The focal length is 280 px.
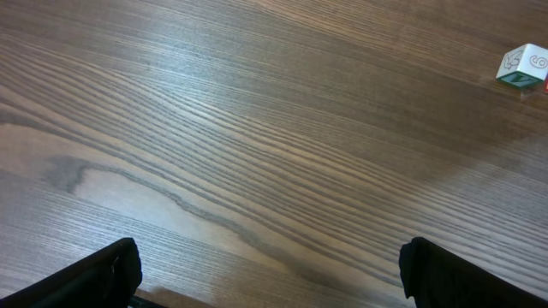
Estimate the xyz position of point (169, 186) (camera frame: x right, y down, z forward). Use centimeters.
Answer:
(-12.1, 3.7, 31.9)

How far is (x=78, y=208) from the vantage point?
0.321m

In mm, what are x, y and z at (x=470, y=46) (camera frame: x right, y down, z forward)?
(221, -122, 311)

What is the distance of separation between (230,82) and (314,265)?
22.8 centimetres

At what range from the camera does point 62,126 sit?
12.74 inches

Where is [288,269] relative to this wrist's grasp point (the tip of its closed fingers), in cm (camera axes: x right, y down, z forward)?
(1.5, 9.5, 21.6)

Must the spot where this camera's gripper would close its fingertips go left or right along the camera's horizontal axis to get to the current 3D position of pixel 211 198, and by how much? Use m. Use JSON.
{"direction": "left", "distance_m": 0.071}

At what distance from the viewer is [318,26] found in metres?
0.317

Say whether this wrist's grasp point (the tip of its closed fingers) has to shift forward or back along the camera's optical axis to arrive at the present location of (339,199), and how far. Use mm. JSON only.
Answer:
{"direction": "forward", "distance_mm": 216}

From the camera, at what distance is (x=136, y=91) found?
0.321m

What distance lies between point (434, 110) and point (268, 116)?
0.187 m

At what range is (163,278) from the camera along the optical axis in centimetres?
31.7

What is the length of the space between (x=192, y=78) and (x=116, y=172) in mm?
140

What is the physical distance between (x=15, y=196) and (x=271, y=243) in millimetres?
305

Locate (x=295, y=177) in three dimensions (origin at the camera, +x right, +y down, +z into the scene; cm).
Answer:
(2.3, 2.6, 31.4)

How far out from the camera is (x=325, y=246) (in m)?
0.311

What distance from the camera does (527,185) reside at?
11.98 inches

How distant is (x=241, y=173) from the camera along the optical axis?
0.316 meters

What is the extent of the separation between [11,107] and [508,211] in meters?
0.583

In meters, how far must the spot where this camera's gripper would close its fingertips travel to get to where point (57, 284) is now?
0.059

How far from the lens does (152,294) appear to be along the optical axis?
31.7 cm

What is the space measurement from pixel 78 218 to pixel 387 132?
1.212 ft
